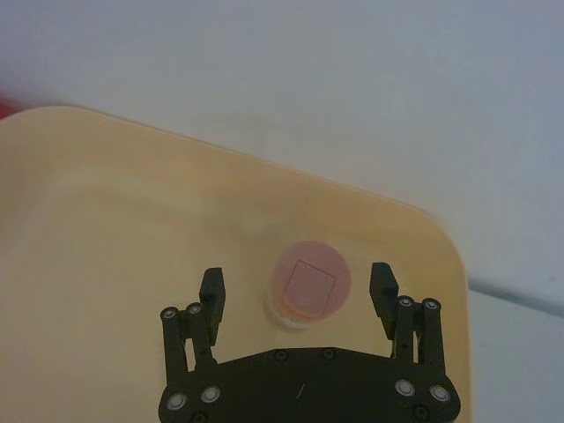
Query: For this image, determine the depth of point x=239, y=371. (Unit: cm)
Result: 10.7
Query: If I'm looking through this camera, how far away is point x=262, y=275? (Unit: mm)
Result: 284
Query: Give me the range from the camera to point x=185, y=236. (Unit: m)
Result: 0.295
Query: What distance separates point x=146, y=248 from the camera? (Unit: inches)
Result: 11.4
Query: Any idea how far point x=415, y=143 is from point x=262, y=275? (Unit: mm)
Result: 157
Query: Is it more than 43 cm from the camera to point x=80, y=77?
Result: No
